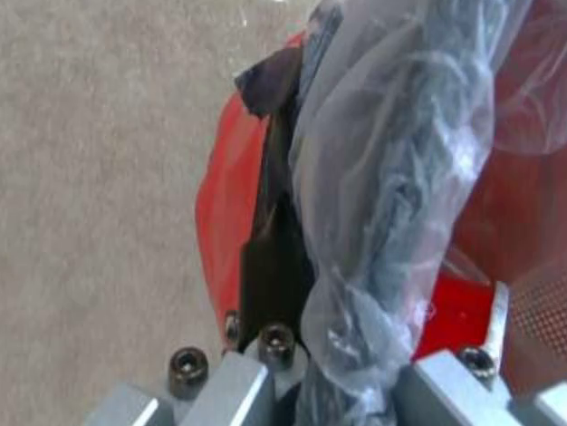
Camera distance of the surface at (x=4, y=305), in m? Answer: 0.343 meters
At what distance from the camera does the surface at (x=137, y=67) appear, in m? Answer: 0.450 meters
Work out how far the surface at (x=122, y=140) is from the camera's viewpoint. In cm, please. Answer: 42.5 centimeters
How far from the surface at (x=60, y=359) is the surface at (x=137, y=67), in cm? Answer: 22.7 centimeters
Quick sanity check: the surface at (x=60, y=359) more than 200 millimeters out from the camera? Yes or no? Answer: Yes
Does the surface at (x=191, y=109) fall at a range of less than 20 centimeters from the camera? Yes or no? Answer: No
